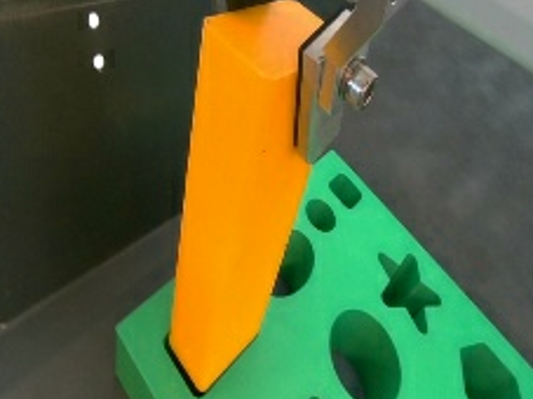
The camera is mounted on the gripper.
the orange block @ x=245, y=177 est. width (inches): 1.9
